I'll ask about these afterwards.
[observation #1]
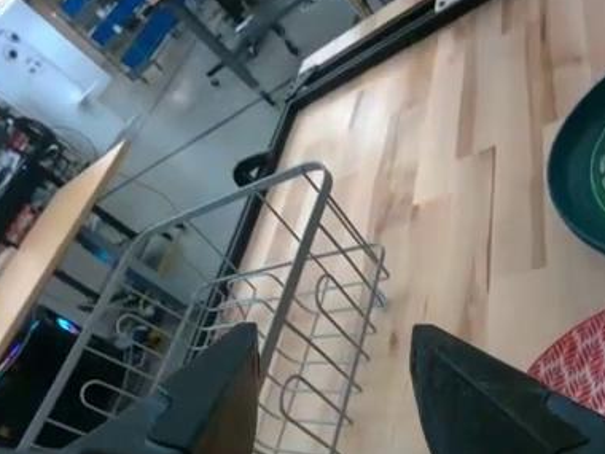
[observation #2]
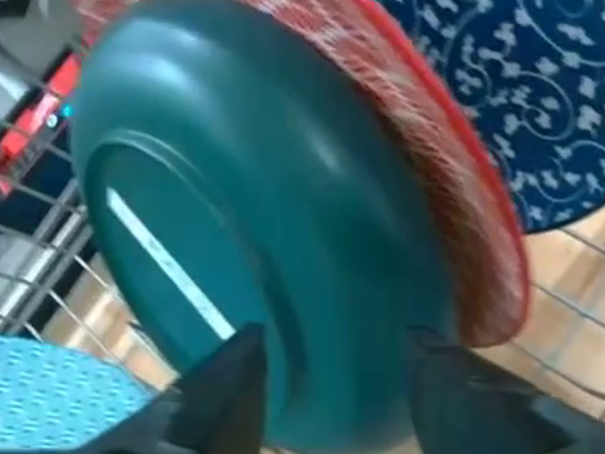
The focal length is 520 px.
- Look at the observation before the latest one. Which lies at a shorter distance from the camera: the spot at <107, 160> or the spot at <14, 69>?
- Closer: the spot at <107, 160>
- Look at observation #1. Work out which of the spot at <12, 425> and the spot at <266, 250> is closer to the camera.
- The spot at <266, 250> is closer to the camera.
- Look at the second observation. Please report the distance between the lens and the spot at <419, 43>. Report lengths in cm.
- Maybe 19.3 cm.
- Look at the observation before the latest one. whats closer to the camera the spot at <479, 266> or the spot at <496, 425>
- It's the spot at <496, 425>.
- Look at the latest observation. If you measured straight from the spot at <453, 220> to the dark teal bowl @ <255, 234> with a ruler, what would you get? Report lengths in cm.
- Around 5.5 cm.
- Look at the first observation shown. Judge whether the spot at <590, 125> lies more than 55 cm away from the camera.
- nope
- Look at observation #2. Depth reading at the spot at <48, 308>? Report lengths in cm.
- 33.9 cm.
